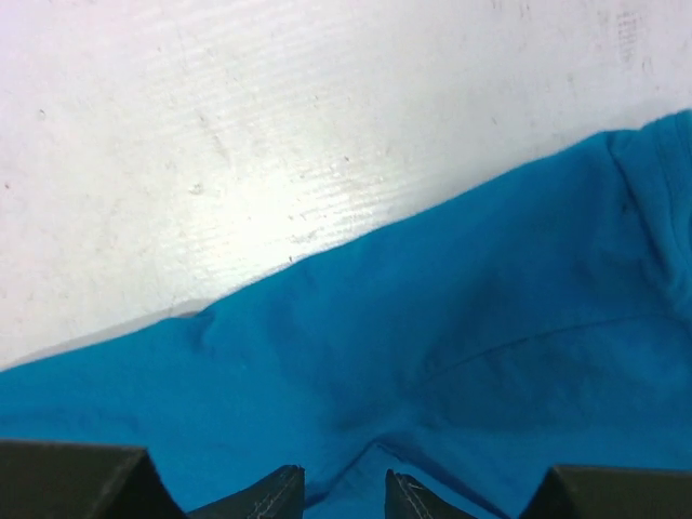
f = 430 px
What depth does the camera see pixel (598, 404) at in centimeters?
15.5 cm

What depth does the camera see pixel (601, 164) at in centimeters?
14.5 cm

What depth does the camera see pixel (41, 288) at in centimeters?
19.0 cm

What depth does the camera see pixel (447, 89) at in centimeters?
15.8 cm

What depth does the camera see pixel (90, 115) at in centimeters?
17.7 cm

